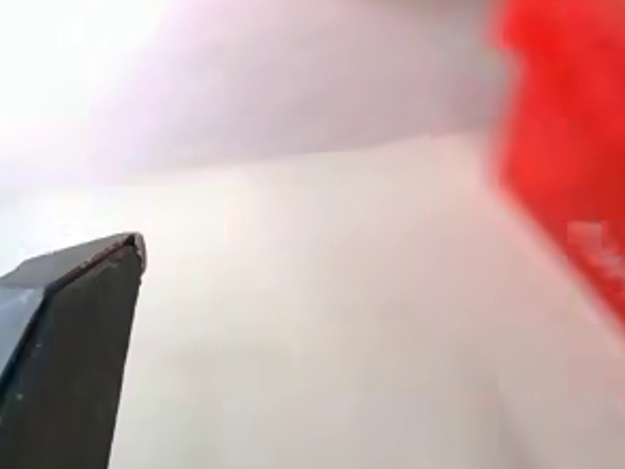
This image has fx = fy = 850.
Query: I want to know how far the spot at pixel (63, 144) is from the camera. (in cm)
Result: It's roughly 27.2 centimeters from the lens.
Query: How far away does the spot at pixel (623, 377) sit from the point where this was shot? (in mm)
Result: 218 millimeters from the camera.
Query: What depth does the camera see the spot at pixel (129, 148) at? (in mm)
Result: It's roughly 273 millimeters from the lens.
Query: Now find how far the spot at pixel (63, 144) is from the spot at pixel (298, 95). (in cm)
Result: Roughly 8.1 centimeters in a straight line.
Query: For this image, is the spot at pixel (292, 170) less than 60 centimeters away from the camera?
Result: yes
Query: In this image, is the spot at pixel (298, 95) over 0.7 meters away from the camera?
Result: no
